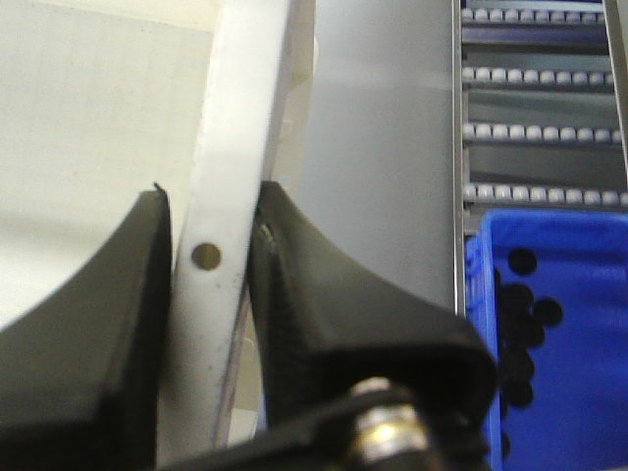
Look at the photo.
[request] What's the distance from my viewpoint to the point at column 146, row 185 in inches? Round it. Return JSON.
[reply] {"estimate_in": 13}
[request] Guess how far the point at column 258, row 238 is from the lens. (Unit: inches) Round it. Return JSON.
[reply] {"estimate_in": 4}
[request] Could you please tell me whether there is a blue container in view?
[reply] Yes, there is.
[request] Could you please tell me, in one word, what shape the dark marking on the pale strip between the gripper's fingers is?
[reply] Round
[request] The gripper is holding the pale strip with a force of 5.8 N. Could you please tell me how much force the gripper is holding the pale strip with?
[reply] The gripper is holding the pale strip with a force of 5.8 N.
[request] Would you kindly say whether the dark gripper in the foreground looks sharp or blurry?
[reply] It looks blurry.
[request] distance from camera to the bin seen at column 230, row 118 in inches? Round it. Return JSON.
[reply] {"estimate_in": 4}
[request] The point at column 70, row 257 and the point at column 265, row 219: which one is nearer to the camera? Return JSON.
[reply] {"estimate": "point at column 265, row 219"}
